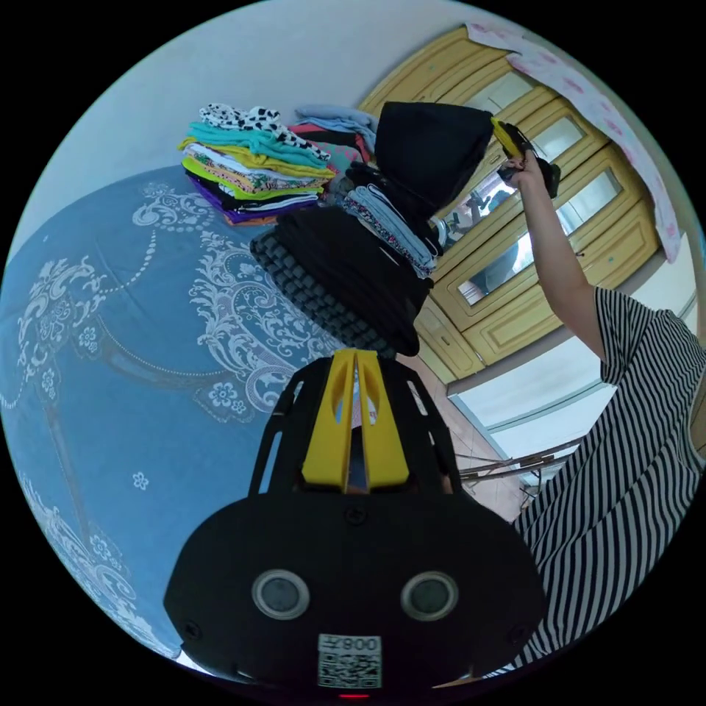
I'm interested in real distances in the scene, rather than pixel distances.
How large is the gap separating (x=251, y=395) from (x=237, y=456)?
0.554 ft

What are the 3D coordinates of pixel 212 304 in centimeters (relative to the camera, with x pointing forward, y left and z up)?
(54.2, 45.4, 17.5)

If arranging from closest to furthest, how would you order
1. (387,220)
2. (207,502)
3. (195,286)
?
(207,502) → (195,286) → (387,220)

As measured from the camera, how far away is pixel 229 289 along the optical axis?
588 millimetres

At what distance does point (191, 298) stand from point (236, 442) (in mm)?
458

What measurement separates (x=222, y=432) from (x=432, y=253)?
131.2 cm

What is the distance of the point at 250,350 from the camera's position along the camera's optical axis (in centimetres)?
56.5

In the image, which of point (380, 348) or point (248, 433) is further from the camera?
point (380, 348)

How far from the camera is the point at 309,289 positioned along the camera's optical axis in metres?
0.610

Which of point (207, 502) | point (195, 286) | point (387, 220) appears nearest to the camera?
point (207, 502)

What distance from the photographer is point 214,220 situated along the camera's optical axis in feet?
2.066

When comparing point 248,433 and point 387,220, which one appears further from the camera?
point 387,220

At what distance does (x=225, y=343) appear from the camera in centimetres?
52.9

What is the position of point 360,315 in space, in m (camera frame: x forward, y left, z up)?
(0.651, -0.011, 0.141)

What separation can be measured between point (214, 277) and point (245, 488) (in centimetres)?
65.4

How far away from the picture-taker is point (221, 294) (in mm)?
568

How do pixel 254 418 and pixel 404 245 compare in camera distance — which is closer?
pixel 254 418

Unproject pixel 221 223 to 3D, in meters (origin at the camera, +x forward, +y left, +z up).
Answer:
(0.647, 0.575, 0.580)

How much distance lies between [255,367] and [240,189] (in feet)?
2.252

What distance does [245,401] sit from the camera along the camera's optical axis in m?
0.505

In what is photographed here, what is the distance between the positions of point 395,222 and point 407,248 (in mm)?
169

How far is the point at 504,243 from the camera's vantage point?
152.3 cm

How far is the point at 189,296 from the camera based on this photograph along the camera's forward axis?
1.647ft
